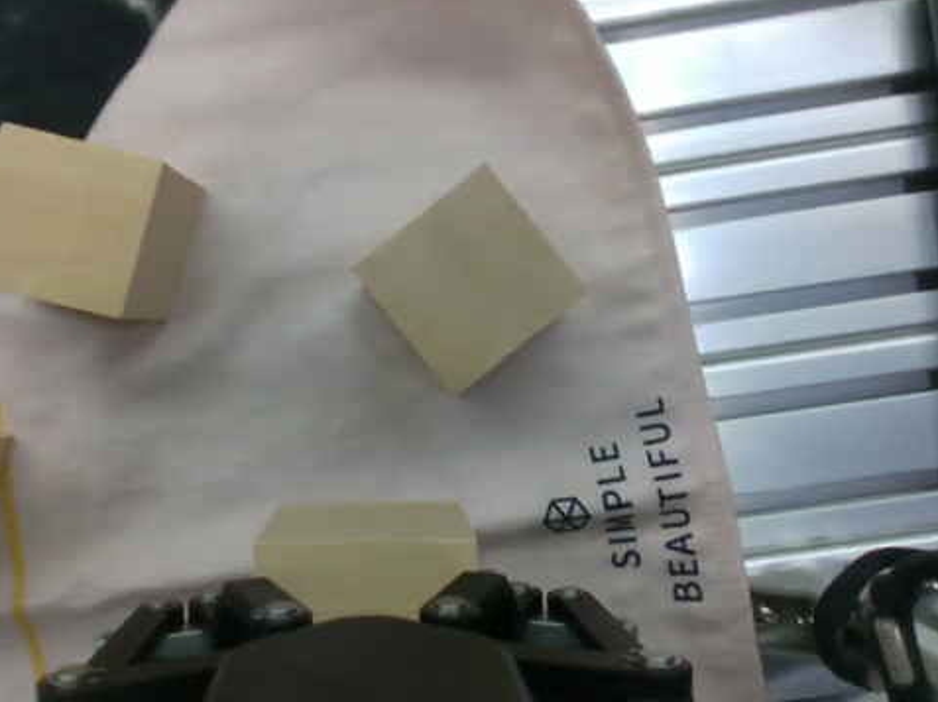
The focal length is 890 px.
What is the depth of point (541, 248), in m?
0.30
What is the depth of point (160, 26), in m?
0.37
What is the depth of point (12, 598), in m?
0.37
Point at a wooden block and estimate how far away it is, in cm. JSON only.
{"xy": [85, 219], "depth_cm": 31.4}
